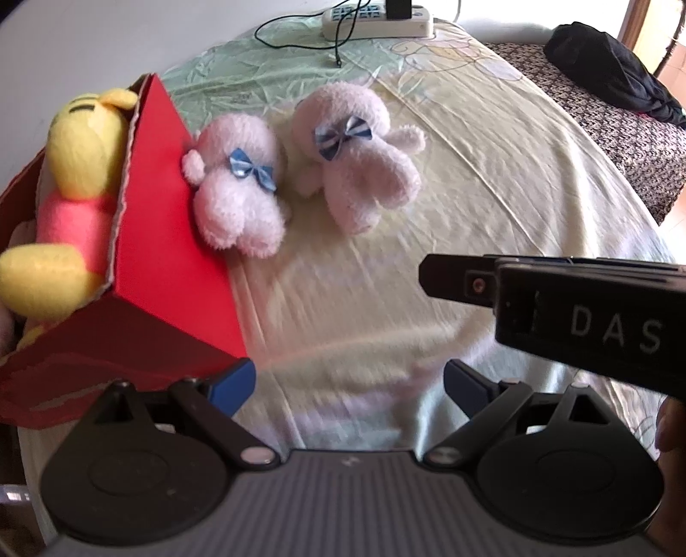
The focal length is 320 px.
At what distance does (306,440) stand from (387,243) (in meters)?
0.145

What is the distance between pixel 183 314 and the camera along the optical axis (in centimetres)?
13.5

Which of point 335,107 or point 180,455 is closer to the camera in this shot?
point 180,455

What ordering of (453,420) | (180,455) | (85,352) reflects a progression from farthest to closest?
(453,420) > (85,352) > (180,455)

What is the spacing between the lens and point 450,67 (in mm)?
321

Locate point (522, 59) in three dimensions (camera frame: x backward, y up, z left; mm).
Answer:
(-534, 533, -399)

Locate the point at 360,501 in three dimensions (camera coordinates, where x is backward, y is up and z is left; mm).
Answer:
(-47, -38, -1)

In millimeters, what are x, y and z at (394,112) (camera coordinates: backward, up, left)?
(-289, 175, -41)

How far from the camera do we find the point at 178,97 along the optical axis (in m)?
0.358

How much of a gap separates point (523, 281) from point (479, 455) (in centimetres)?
3.9

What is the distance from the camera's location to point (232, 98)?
13.10 inches

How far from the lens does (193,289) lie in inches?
6.13

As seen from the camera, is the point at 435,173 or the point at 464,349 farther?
the point at 435,173

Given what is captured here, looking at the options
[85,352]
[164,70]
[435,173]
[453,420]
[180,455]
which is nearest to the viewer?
[180,455]

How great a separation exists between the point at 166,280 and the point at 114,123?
101 millimetres

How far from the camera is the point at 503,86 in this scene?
30.0cm

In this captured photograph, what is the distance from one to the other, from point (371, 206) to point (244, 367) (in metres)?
0.138

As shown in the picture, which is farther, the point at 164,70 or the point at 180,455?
the point at 164,70

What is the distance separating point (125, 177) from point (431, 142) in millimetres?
249

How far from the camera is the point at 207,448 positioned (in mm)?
58

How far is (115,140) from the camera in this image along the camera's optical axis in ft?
0.397

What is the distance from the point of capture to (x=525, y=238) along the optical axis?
0.722 ft

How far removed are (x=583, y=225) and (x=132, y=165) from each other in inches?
12.50
